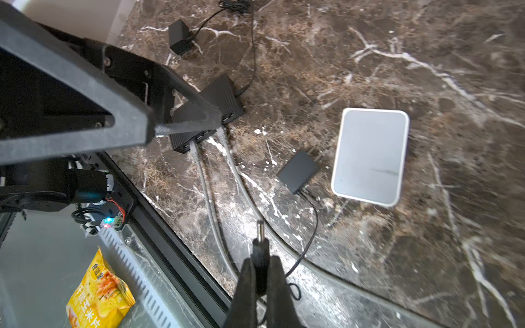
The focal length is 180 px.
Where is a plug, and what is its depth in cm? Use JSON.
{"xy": [260, 244], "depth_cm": 8.8}
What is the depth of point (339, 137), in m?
0.229
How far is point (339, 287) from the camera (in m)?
0.224
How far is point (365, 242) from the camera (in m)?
0.222
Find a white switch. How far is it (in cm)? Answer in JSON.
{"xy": [370, 156], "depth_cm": 21.4}
